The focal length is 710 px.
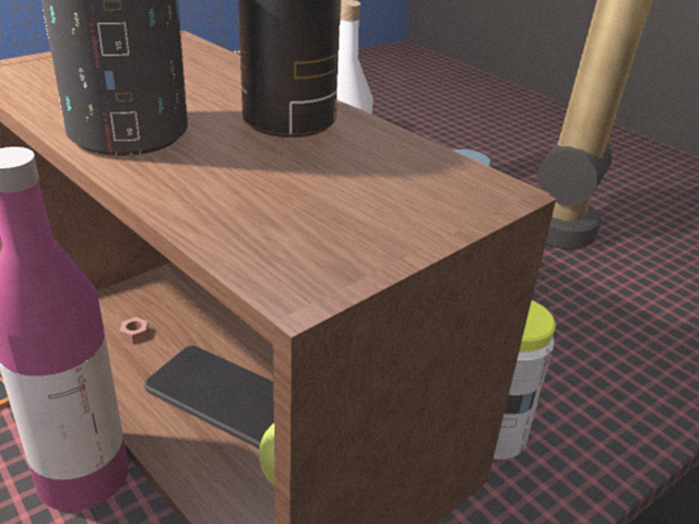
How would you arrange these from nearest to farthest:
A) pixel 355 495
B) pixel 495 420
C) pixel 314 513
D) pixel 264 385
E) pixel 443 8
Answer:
pixel 314 513 → pixel 355 495 → pixel 495 420 → pixel 264 385 → pixel 443 8

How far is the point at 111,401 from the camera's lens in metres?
0.560

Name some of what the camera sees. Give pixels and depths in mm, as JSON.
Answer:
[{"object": "bottle", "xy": [55, 353], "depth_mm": 492}, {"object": "phone", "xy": [216, 393], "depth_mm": 671}, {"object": "nut", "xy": [134, 331], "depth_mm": 732}]

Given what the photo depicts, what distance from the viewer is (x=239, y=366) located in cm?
70.4

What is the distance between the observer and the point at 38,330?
47.9 cm

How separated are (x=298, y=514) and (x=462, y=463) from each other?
191 mm

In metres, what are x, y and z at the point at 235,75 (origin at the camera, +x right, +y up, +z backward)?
(-0.103, 0.169, -0.640)

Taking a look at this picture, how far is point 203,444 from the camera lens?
24.74 inches

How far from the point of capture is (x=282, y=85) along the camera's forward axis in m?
0.506

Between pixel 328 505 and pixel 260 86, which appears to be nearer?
pixel 328 505

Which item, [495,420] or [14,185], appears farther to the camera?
[495,420]

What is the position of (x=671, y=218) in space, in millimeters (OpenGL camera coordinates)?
(480, 64, -1053)

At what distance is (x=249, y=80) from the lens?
51.6cm

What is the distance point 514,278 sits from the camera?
0.481m

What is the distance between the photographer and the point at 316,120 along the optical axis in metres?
0.528

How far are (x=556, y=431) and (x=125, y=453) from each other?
400 millimetres

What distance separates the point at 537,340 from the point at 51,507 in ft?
1.382

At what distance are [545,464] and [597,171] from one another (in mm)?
414
